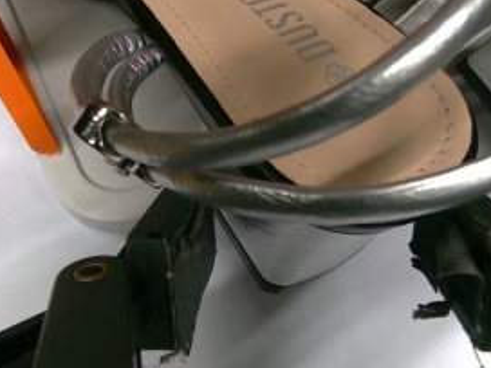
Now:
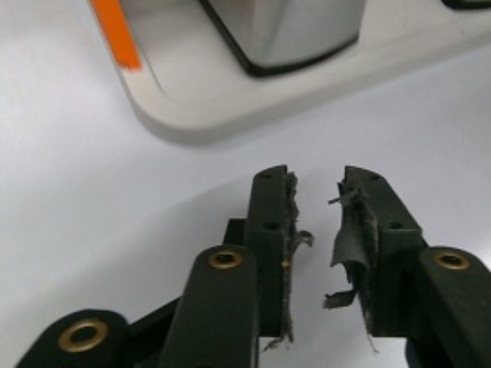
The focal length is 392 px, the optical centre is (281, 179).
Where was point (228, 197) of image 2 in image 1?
hidden
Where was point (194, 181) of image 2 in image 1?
hidden
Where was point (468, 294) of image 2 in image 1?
on the gripper
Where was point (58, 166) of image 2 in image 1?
out of view
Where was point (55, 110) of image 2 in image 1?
out of view
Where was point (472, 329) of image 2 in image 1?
on the gripper
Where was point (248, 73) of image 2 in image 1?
hidden
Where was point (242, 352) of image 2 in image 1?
on the gripper
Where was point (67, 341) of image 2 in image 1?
on the gripper
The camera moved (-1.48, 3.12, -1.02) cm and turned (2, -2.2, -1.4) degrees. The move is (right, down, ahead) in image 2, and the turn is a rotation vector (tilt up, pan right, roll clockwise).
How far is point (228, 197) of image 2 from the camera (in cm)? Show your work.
Match in image 1: hidden, so can't triangulate
Estimated depth ≈ 13.2 cm
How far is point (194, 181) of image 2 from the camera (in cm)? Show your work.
Match in image 1: hidden, so can't triangulate
Estimated depth ≈ 13.2 cm
